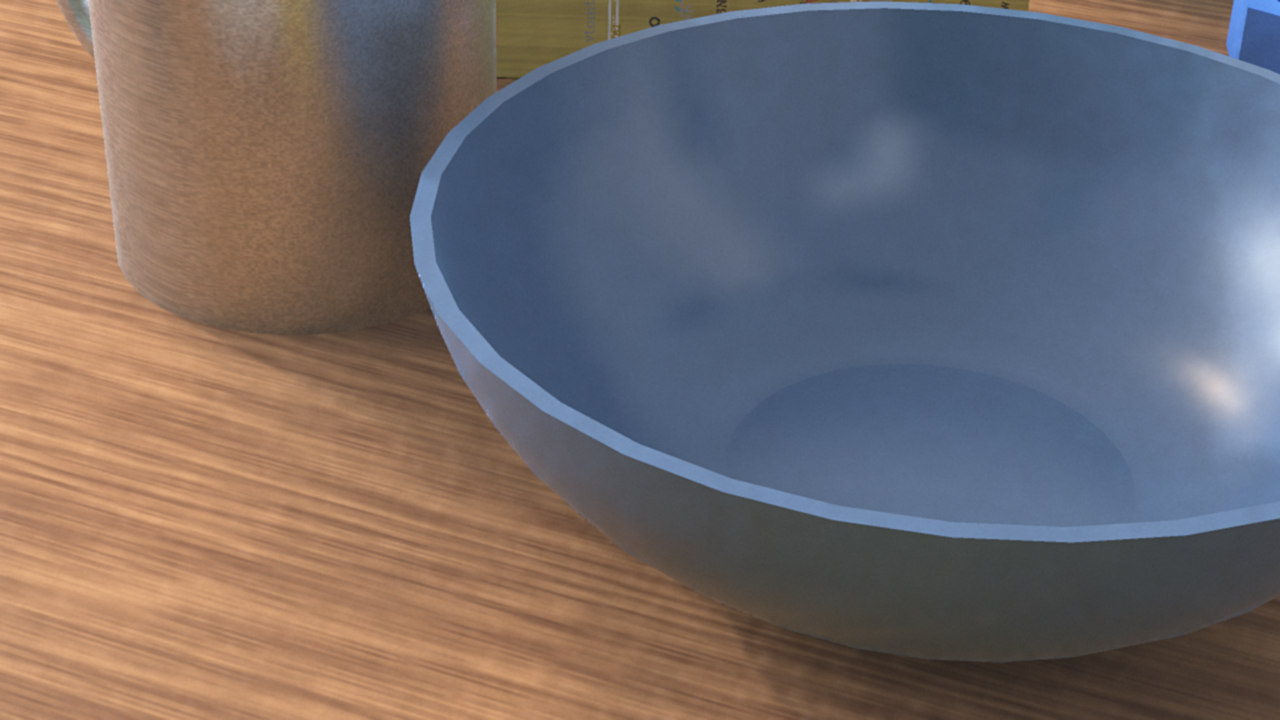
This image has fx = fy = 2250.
point (19, 571) range from camera	33.1 centimeters.
the bowl at pixel (887, 317) distance from viewpoint	38.8 centimeters.
point (896, 198) vs point (1076, 518) closest	Point (1076, 518).
closer one (point (813, 605), point (1208, 321))	Point (813, 605).
